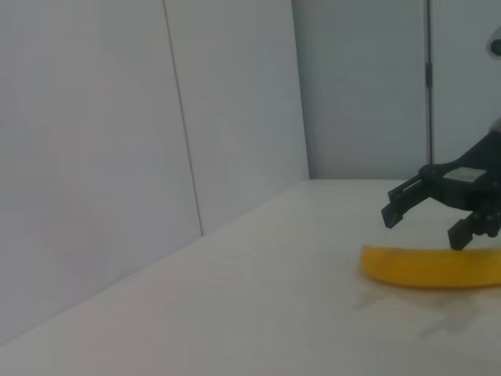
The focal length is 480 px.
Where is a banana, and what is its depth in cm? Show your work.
Location: (426, 266)
Opposite edges: (429, 288), (430, 249)
Apparent span = √((430 - 429)² + (288 - 249)²) = 39 px
Actual span ≈ 3.9 cm
Distance = focal length × actual span / apparent span = 480 × 3.9 / 39 = 48.0 cm
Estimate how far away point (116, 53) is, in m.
0.577
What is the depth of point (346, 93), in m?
0.926
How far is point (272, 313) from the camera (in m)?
0.471
